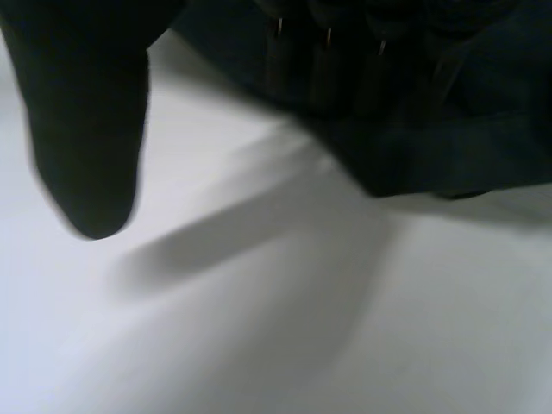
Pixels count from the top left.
1. Tell me the distance between the camera and the spot at 449,225. Give it in cm.
18.4 cm.
2. Tell me the distance between the camera and the spot at 272,216. Give it in cm.
17.7 cm.
3. Tell me the distance between the camera and the spot at 248,310. Give it in cm.
14.6 cm.
4. Tell me the distance between the camera and the spot at 338,316. Give it in cm.
14.7 cm.
5. Tell me the distance between the camera and the spot at 308,248. Give it in cm.
16.7 cm.
6. Tell me the distance between the camera and the spot at 279,172. Give it in cm.
19.3 cm.
7. What is the distance between the camera and the spot at 455,283 (cm)?
16.3 cm.
